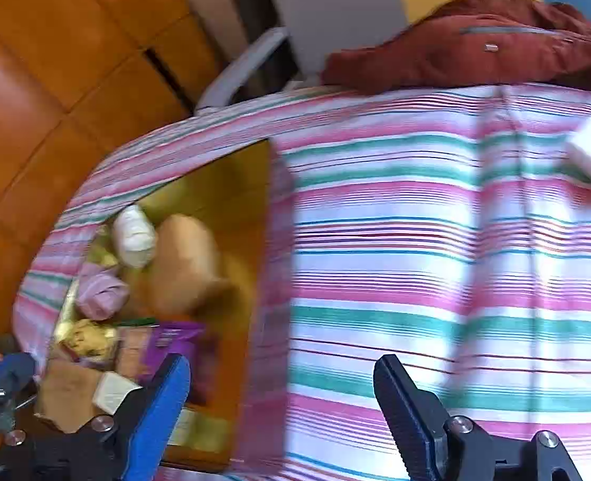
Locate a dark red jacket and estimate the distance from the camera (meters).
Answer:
[494,44], 0.259 meters

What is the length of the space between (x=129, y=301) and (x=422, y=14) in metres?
0.932

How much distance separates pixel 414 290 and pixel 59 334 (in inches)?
13.30

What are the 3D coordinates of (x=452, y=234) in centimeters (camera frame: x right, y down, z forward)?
(11.4, -0.6, 21.9)

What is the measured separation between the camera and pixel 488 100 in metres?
0.286

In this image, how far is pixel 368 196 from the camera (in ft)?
0.875

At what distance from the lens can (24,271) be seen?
28.01 inches

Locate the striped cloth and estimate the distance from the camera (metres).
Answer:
(467, 239), 0.214 metres

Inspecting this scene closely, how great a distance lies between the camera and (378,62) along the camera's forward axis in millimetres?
320

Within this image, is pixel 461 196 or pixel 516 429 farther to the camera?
pixel 461 196

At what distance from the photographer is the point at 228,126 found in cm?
47.9

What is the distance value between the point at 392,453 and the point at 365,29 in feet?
3.217

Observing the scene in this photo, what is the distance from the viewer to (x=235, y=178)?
13.23 inches

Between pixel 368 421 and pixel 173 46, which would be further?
pixel 173 46

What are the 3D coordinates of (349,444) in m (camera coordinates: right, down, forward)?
(0.033, 0.116, 0.160)

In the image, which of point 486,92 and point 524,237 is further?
point 486,92

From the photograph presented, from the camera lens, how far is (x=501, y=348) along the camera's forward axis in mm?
154

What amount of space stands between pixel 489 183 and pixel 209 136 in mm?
408

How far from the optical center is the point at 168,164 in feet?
1.654
